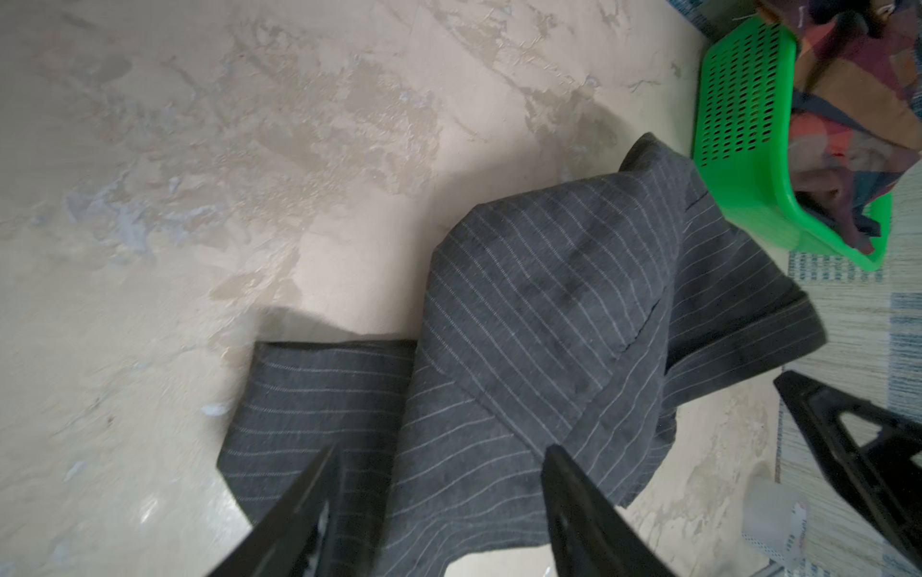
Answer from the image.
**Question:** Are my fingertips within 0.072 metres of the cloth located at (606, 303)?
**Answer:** No.

